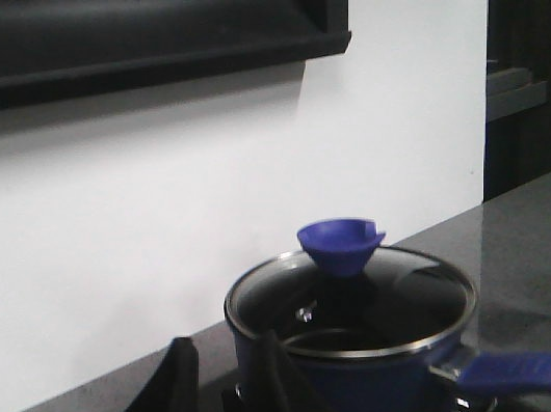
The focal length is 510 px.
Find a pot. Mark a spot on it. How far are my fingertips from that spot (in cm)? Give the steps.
Where the fingertips would meet: pixel (223, 374), depth ≈ 11.6 cm
Pot: pixel (368, 319), depth ≈ 31.5 cm
Forward = object depth - fingertip depth = 31.5 - 11.6 = 19.9 cm
Right of the fingertips ≈ 8.8 cm
Down from the fingertips ≈ 2.3 cm
Distance = √(forward² + right² + down²) = √(19.9² + 8.8² + 2.3²) = 21.9 cm
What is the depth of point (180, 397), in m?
0.084
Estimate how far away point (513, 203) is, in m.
0.874
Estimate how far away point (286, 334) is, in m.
0.315
